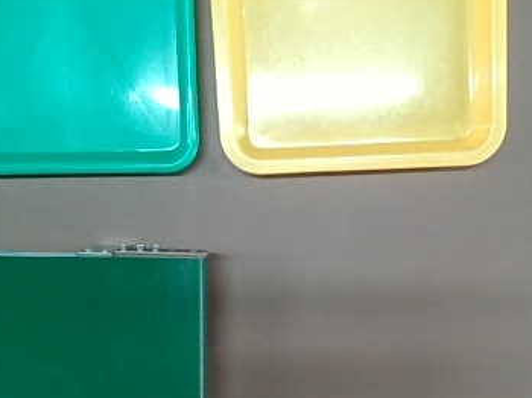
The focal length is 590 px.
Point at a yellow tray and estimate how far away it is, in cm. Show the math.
Pixel: (357, 6)
Endpoints: (215, 35), (505, 35)
Span in the image = 505 − 215 = 290 px
Actual span ≈ 26.6 cm
Depth = focal length × actual span ÷ span in the image = 590 × 26.6 ÷ 290 = 54.1 cm
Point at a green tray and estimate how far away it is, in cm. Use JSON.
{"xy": [53, 2], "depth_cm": 55.0}
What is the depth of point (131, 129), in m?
0.567
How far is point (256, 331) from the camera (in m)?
0.593
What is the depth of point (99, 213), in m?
0.578
